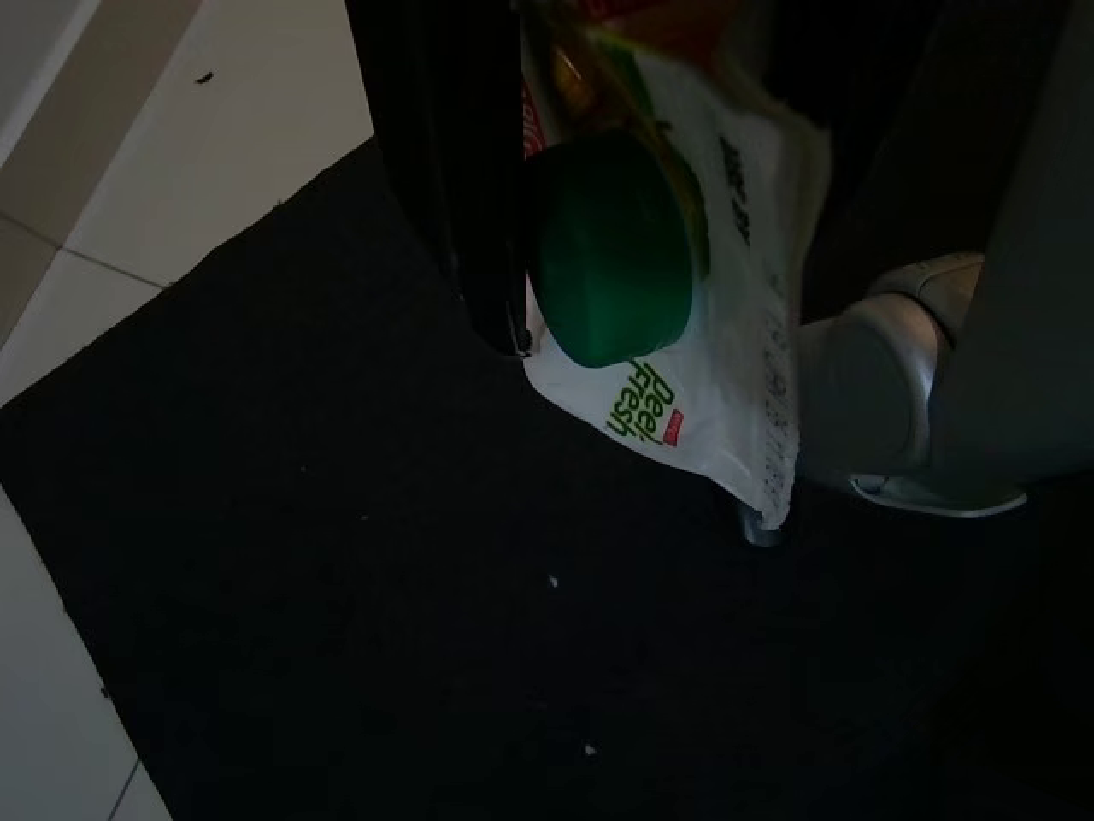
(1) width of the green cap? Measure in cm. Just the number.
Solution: 2.0
